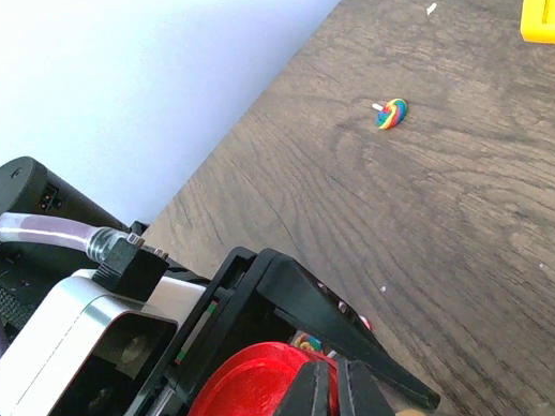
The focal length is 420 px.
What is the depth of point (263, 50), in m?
0.58
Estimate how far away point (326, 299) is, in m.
0.17
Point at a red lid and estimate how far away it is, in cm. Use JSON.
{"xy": [237, 401], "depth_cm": 12.8}
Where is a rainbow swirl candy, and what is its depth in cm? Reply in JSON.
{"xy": [392, 115], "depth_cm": 33.1}
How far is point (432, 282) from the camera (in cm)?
24.1
